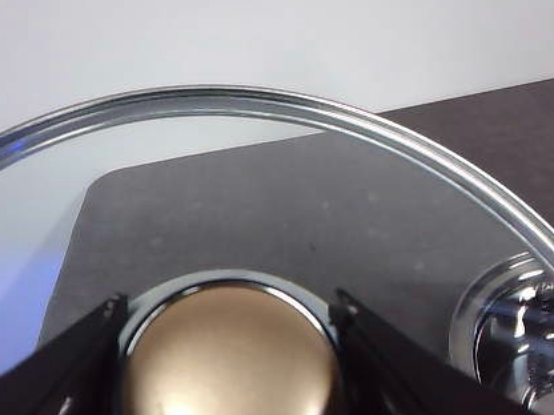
Seen from the camera, the spot at [517, 152] lies at a depth of 0.80 m.
The distance from the camera to the spot at [243, 51] is 0.88 m.
The depth of the spot at [77, 228] is 0.78 m.
The straight-line distance between the spot at [517, 152] and the spot at [77, 228] is 0.58 m.
Of the spot at [409, 383] and the spot at [508, 335], the one in front from the camera's view is the spot at [409, 383].
The range from the camera to the spot at [28, 146] is 0.19 m.
The spot at [321, 315] has a depth from the camera of 0.12 m.
Measured point to point, the spot at [508, 335] and the spot at [243, 51] are 0.58 m apart.
